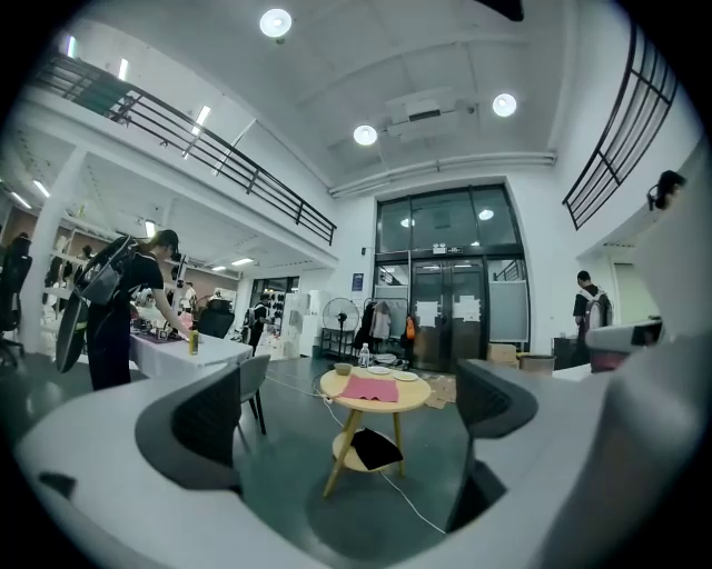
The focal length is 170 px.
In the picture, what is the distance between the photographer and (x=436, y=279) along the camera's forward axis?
365.0 cm

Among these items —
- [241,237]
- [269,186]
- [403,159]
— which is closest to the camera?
[269,186]

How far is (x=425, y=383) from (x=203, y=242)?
5382mm

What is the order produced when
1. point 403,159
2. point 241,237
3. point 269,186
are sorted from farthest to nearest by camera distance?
1. point 403,159
2. point 241,237
3. point 269,186

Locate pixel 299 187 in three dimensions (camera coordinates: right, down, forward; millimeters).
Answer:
(-1384, -2439, 3795)

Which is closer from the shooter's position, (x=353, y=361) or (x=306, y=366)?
(x=306, y=366)

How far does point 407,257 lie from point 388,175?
2341 mm

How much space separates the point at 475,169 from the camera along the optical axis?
3.281 m

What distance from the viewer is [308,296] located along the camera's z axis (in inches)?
175.27

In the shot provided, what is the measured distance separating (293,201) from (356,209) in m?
1.999

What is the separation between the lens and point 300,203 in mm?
3772

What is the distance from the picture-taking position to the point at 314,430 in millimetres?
1214

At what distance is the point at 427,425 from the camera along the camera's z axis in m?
1.350

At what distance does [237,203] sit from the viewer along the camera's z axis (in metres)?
2.245

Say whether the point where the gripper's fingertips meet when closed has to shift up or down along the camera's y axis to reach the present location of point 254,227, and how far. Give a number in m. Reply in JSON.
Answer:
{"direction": "up", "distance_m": 1.021}

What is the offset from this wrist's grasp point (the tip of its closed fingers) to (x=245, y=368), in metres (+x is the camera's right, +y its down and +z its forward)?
(-0.646, 0.446, 0.706)

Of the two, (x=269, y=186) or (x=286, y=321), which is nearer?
(x=269, y=186)

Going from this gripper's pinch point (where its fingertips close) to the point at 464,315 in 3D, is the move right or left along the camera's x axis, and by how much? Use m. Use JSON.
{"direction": "right", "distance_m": 2.363}

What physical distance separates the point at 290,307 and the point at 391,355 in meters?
2.944

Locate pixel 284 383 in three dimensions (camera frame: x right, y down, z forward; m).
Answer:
(-1.050, 1.511, 2.177)

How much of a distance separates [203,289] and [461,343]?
7975mm

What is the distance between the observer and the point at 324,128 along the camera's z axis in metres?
3.180

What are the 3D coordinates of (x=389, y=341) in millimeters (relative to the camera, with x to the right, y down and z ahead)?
(823, 1367, 3736)

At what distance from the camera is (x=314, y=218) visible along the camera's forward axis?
164.50 inches

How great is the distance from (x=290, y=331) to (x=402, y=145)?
578.8 cm

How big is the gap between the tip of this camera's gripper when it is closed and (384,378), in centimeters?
96.2

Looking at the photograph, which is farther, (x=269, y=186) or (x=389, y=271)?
(x=389, y=271)
